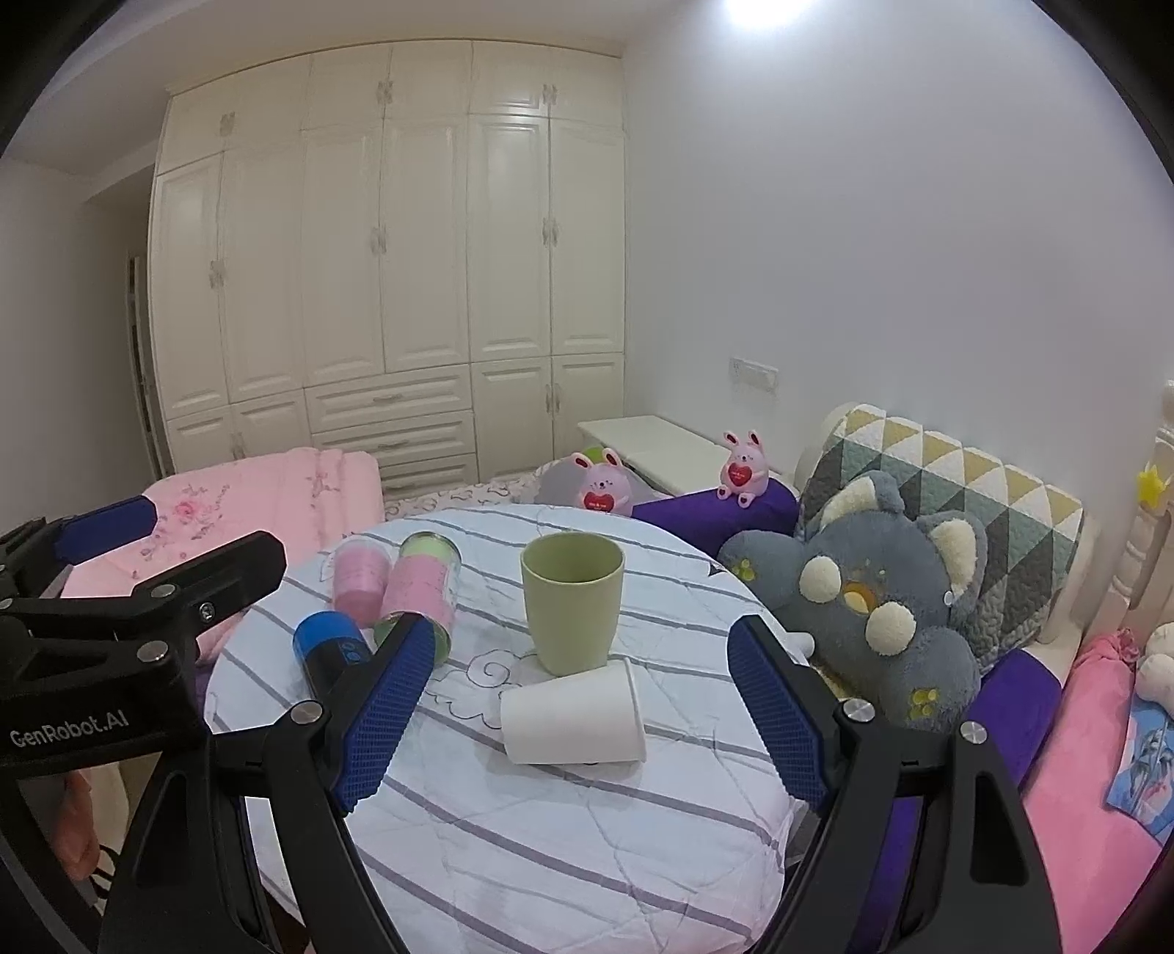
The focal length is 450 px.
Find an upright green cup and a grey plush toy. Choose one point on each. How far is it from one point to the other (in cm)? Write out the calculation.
Upright green cup: pixel (571, 600), depth ≈ 30.6 cm
Grey plush toy: pixel (874, 610), depth ≈ 64.9 cm
Offset in the image plane ≈ 52.9 cm
Depth offset = 64.9 - 30.6 = 34.3 cm
Distance = √(offset in the image plane² + depth offset²) = √(52.9² + 34.3²) = 63.0 cm
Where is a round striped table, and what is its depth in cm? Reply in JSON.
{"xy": [588, 845], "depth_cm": 21.0}
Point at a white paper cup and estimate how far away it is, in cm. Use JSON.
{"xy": [577, 716], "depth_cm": 25.0}
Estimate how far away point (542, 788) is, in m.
0.250
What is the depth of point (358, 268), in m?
1.602
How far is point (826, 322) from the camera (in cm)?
108.6
